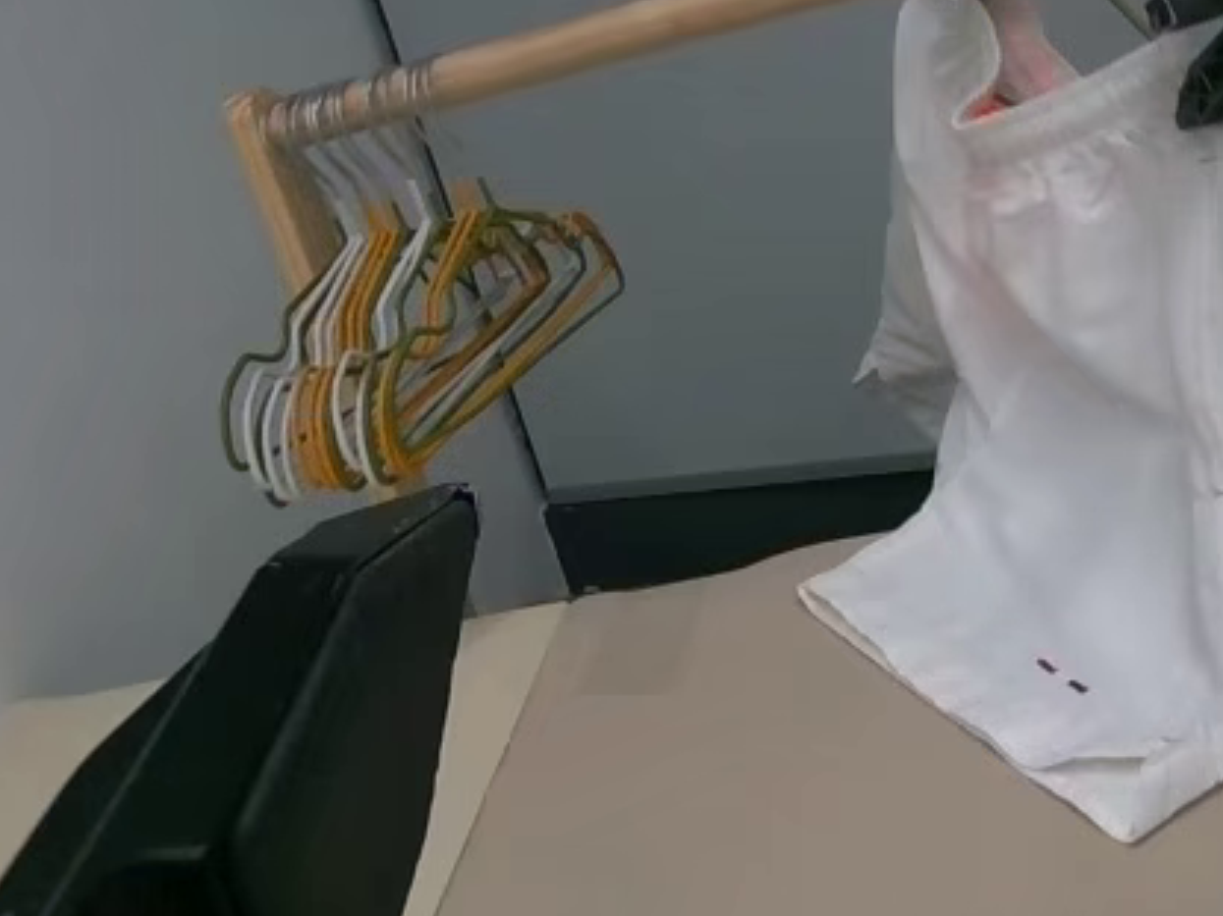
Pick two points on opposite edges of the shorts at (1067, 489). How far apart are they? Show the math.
Actual size ≈ 32.7 cm
Opposite edges: (1021, 770), (1141, 44)
Apparent size = sqrt((1141 - 1021)^2 + (770 - 44)^2) = 736 px
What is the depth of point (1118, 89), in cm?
53.5
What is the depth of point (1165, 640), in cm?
49.8
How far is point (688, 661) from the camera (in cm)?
59.9
